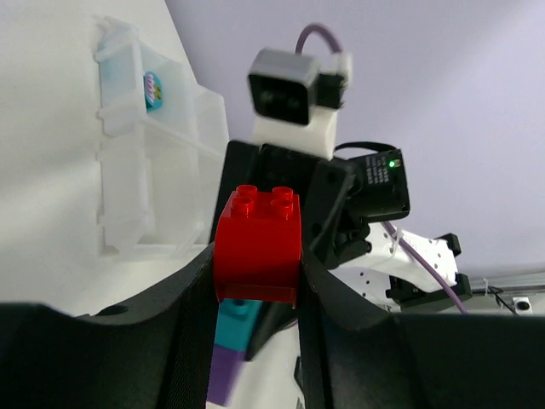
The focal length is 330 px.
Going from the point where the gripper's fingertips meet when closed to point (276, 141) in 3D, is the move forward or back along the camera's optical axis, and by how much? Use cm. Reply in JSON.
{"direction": "forward", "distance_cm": 8.0}

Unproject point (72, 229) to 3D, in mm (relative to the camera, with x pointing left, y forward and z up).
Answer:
(241, 402, -28)

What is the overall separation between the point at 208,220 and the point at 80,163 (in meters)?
0.26

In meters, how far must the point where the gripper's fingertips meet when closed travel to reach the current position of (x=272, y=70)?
0.11

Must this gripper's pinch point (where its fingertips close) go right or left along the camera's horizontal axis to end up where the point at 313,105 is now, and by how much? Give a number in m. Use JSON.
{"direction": "right", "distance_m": 0.034}

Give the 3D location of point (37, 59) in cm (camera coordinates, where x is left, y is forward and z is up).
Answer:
(28.0, 39.6, 17.7)

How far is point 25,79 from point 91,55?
12.1 centimetres

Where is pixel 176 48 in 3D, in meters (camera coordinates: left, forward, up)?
(0.196, 0.684, 0.327)

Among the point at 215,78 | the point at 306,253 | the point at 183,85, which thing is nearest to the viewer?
the point at 306,253

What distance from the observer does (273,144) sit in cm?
22.8

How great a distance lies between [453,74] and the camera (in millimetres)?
645

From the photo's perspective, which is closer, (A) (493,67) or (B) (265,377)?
(A) (493,67)

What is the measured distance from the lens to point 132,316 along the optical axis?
2.61 inches

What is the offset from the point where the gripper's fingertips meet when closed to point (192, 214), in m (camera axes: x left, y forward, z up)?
(0.115, 0.365, 0.006)

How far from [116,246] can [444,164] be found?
68.7 centimetres

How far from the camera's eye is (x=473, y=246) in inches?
33.02

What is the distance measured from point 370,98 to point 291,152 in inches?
22.15

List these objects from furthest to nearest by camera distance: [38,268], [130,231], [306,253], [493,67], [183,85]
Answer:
[493,67], [183,85], [130,231], [38,268], [306,253]

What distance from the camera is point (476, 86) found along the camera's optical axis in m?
0.65

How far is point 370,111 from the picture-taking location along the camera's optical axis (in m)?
0.72

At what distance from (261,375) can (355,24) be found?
2.611 ft

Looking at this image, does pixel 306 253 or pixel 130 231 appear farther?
pixel 130 231

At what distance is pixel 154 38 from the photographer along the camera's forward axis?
618mm

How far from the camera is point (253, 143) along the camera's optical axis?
218 mm

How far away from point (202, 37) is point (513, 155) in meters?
0.71

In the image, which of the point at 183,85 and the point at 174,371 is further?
the point at 183,85

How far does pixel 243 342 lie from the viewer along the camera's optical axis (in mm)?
157
